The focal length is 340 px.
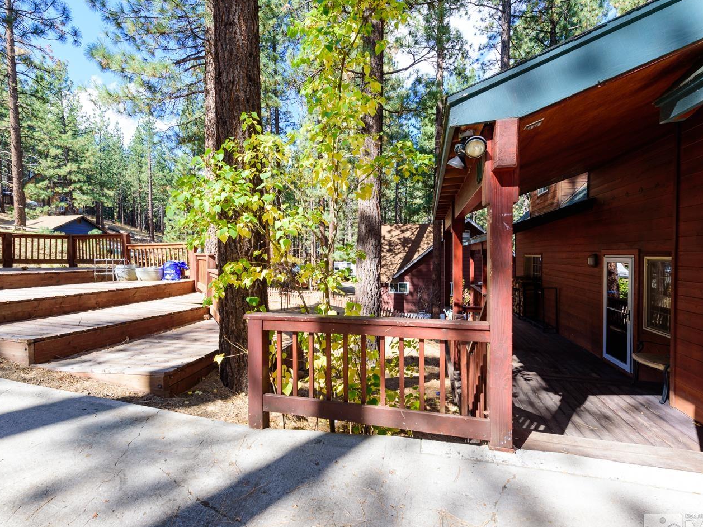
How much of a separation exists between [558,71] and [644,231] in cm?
373

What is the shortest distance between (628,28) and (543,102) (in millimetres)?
599

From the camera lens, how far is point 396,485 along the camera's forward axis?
6.18ft

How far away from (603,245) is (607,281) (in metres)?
0.58

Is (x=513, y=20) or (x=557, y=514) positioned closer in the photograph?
(x=557, y=514)

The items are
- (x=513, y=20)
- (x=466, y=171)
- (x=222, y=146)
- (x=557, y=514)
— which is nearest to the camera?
(x=557, y=514)

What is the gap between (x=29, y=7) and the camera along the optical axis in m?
4.91

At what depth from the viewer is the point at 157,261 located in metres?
8.99

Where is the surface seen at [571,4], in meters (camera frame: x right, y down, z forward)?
(6.87, -8.14, 11.24)

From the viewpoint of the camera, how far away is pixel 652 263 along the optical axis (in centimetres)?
466

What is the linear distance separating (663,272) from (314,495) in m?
4.95

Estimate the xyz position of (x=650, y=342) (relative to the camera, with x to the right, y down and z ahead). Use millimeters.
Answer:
(3809, 1019, 4624)

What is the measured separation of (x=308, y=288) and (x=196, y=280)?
5534 mm

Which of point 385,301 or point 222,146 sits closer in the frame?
point 222,146

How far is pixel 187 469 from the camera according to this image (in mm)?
1928

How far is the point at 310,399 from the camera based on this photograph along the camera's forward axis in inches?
98.3

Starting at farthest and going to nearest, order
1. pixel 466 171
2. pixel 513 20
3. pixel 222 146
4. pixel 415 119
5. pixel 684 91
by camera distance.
pixel 415 119 → pixel 513 20 → pixel 466 171 → pixel 222 146 → pixel 684 91

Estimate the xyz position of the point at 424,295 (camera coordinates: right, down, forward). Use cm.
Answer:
(344, 154, 1677)

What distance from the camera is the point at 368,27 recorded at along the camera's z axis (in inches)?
107

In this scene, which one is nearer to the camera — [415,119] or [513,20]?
[513,20]

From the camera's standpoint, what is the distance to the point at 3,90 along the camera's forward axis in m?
14.1

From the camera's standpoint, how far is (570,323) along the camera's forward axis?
6957mm

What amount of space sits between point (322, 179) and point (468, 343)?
2.01m
